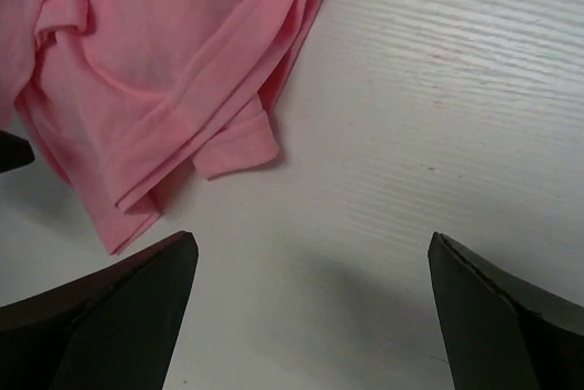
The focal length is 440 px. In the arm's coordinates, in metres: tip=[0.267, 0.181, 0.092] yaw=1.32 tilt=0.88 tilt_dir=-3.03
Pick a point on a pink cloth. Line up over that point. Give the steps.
Pink cloth: at (141, 43)
Going straight down, the gripper lands at: (377, 216)
Gap right in the image ≈ -0.102 m
Gap up in the image ≈ 0.083 m
Image right, in the arm's axes = (cos(yaw), sin(yaw)) = (cos(1.32), sin(1.32)) = (0.248, 0.969)
Image up, in the arm's axes = (-sin(yaw), cos(yaw)) = (-0.969, 0.248)
Move = gap right × image right + gap up × image up = -0.102 × (0.248, 0.969) + 0.083 × (-0.969, 0.248) = (-0.106, -0.078) m
Target = tip + move = (0.267, 0.181) + (-0.106, -0.078) = (0.161, 0.103) m
Distance to move = √((-0.106)² + (-0.078)²) = 0.132 m
Lined up before the move (within 0.02 m)? 0.132 ≥ 0.02, so no
